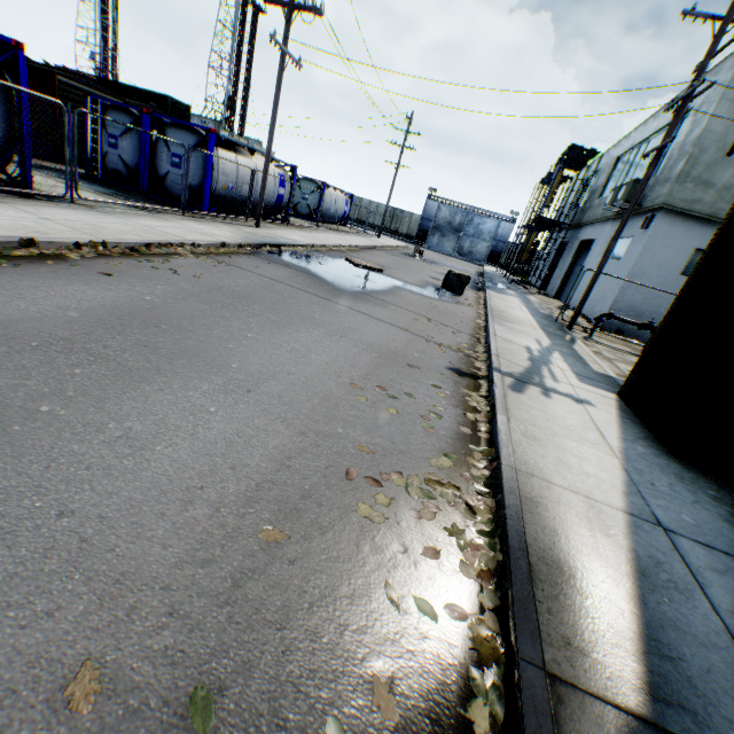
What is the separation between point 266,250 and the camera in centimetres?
1205

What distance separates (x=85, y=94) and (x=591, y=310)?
76.1ft

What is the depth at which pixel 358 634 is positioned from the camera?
6.45 feet

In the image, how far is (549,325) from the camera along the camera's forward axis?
43.0 feet

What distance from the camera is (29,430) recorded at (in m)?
2.61

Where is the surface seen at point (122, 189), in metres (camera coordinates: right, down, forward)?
(-9.71, -7.03, 14.55)

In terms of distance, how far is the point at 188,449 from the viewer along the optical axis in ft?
9.43

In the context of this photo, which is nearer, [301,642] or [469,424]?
[301,642]

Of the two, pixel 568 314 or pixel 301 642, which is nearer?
pixel 301 642

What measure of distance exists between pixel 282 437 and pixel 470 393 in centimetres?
319

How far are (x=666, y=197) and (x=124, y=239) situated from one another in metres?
17.4

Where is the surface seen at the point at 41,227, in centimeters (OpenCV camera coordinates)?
(-586, -251, 661)

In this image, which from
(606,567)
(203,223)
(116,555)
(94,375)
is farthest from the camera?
(203,223)

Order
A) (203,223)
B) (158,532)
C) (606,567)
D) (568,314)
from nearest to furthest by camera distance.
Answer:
1. (158,532)
2. (606,567)
3. (203,223)
4. (568,314)

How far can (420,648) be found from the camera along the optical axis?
1.99 meters

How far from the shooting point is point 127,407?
123 inches

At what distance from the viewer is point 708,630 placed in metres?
2.39

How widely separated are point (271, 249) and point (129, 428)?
10595 mm

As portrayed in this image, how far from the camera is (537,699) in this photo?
1.73m

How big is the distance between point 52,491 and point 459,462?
325 cm

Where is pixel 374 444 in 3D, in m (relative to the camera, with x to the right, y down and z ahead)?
(0.07, 0.77, 3.64)

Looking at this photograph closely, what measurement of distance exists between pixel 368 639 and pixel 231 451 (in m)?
1.70

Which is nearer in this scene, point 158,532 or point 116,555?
point 116,555
